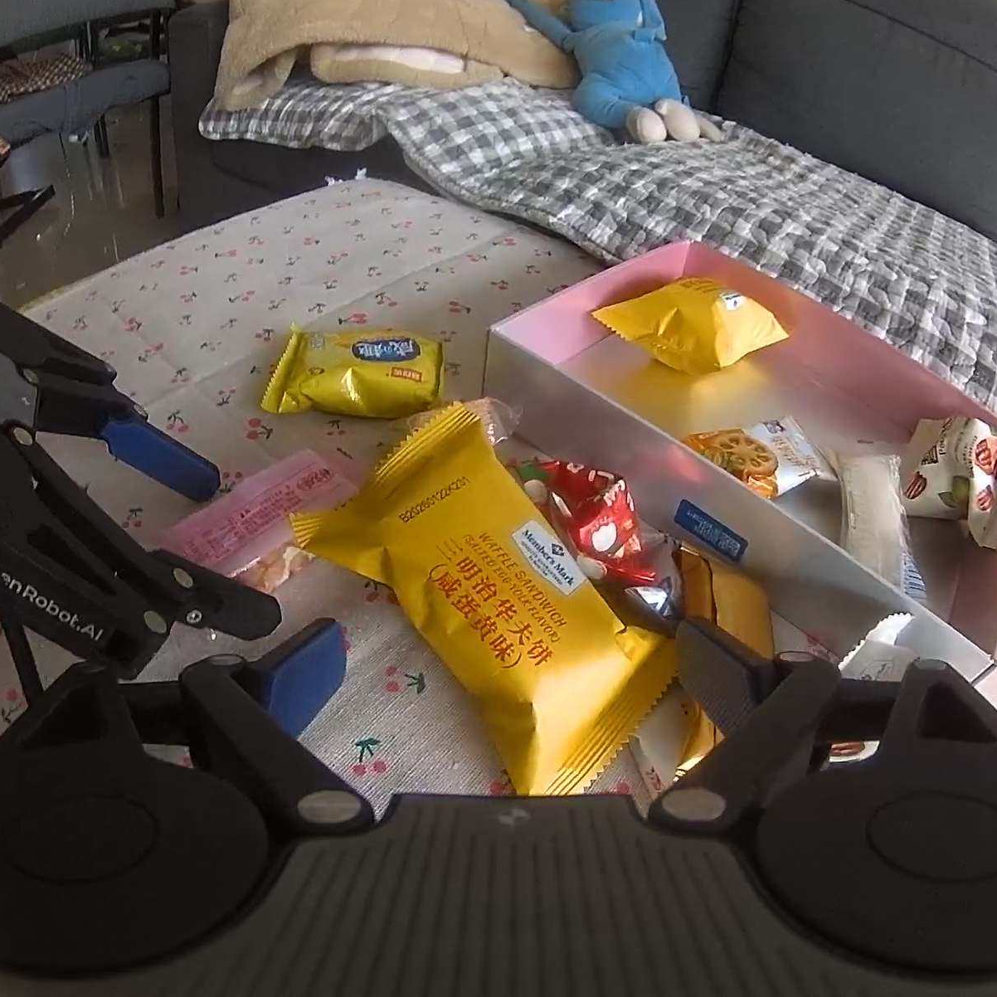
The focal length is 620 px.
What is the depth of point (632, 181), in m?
0.453
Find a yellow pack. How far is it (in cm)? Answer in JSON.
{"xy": [356, 373], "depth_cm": 28.1}
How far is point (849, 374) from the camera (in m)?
0.341
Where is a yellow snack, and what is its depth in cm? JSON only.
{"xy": [439, 522], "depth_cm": 17.1}
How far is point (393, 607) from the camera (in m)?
0.213
